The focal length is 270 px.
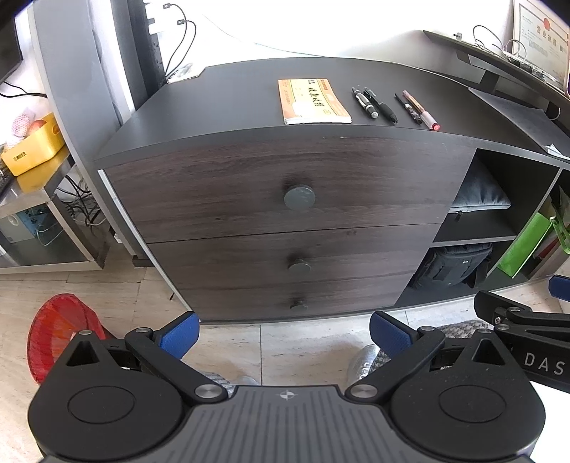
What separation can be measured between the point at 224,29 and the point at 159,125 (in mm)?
432

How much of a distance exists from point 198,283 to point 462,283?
910 mm

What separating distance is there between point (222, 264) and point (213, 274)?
50 millimetres

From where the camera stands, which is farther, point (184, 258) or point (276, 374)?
point (276, 374)

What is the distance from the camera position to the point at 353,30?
0.54 m

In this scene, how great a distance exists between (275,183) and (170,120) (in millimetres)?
212

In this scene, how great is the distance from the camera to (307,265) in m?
0.56

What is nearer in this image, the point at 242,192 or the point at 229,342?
the point at 242,192

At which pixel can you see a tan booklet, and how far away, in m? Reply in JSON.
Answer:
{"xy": [312, 102], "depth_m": 0.367}

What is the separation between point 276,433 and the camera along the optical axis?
47 mm

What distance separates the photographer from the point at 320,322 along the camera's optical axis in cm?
85.9

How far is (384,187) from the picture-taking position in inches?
16.35

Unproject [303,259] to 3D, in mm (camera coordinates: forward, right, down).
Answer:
(571, 43, 14)

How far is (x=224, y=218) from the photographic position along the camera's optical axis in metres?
0.46

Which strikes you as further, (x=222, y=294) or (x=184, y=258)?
(x=222, y=294)

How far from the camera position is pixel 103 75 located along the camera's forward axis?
438 millimetres

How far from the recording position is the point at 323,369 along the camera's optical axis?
0.77m

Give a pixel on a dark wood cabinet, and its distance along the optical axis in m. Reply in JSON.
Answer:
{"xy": [285, 192], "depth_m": 0.419}

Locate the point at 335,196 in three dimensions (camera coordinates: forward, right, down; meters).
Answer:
(0.430, 0.085, -0.093)
